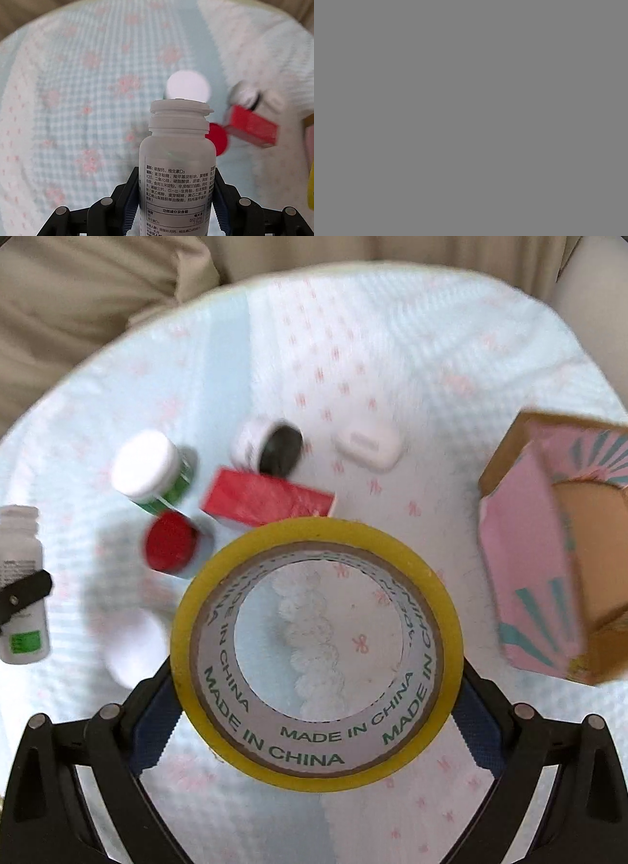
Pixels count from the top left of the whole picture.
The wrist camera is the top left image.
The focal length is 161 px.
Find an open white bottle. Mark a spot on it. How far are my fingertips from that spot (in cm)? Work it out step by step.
Where the fingertips would meet: pixel (176, 173), depth ≈ 13.1 cm
Open white bottle: pixel (177, 189), depth ≈ 8.1 cm
Ahead = object depth − fingertip depth = 8.1 − 13.1 = -5.0 cm
Right of the fingertips ≈ 0.1 cm
Down from the fingertips ≈ -0.4 cm
Distance = √(ahead² + right² + down²) = √((-5.0)² + 0.1² + (-0.4)²) = 5.0 cm
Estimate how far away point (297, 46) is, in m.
0.378
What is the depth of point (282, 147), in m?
0.273
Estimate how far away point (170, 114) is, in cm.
8.8
